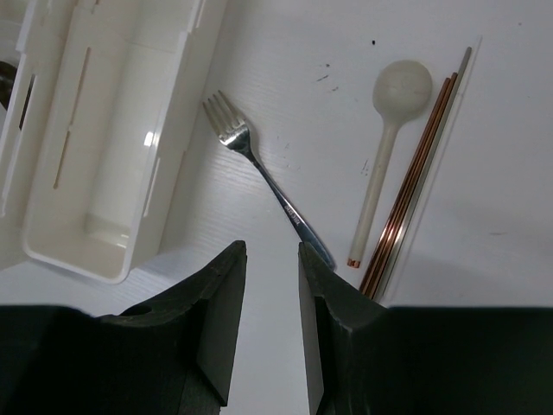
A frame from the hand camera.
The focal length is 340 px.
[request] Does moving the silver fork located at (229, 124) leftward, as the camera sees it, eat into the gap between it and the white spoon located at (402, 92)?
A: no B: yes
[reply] A
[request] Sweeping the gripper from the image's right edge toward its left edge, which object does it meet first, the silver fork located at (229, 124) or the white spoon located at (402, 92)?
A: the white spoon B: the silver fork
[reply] A
